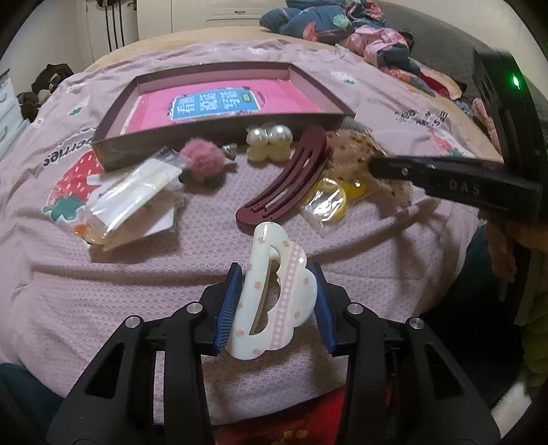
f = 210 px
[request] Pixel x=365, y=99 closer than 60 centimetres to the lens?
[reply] Yep
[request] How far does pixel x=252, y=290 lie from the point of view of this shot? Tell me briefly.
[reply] Estimated at 10.0 centimetres.
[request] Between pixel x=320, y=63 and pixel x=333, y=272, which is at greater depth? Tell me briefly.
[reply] Pixel x=320, y=63 is more distant.
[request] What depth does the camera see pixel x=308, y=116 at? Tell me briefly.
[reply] 20.4 centimetres from the camera.
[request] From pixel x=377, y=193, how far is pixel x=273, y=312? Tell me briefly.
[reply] Just about 15.7 centimetres.
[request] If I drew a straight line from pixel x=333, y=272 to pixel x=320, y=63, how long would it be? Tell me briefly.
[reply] Approximately 53.5 centimetres.
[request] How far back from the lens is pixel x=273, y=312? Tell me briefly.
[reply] Approximately 9.7 centimetres.
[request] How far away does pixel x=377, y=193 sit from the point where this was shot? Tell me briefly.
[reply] Somewhere near 19.1 centimetres.
